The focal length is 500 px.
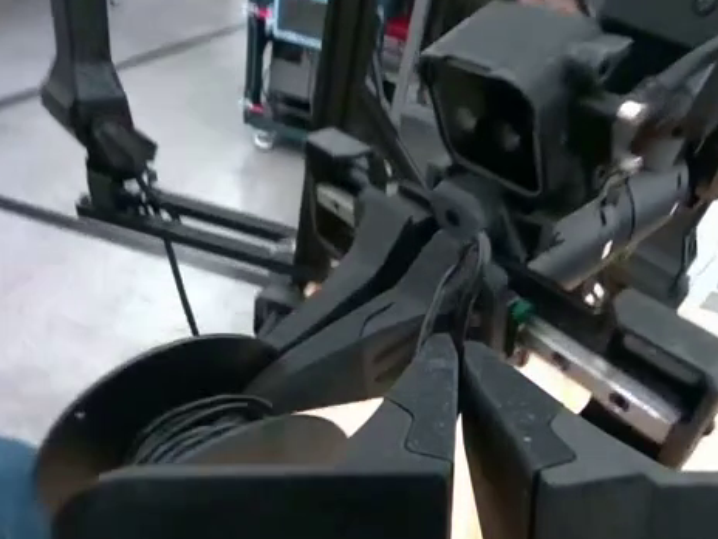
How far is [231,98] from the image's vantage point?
2929 mm

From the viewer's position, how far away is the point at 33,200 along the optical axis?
1.882 m

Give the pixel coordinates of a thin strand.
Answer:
(482, 262)

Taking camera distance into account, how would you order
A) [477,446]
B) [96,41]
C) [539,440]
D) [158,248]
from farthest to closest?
[158,248]
[96,41]
[477,446]
[539,440]

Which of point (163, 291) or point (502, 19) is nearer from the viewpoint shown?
point (502, 19)

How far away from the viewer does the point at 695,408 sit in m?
0.116

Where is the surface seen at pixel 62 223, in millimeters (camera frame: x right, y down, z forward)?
(-999, -155, 1804)

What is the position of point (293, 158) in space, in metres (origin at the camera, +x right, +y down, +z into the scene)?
(-0.308, -0.532, 2.462)

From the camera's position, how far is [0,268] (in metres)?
1.592

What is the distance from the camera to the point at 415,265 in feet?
0.511

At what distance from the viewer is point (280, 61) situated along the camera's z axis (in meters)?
2.361

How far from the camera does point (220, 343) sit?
135mm

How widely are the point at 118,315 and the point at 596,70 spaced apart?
1.588 m

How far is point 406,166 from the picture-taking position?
18.96 inches

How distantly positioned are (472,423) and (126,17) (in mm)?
4484

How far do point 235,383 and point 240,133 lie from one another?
2.588 metres

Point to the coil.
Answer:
[184, 418]

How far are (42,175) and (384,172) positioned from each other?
218.5 cm

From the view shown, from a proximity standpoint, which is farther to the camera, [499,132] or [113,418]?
[499,132]
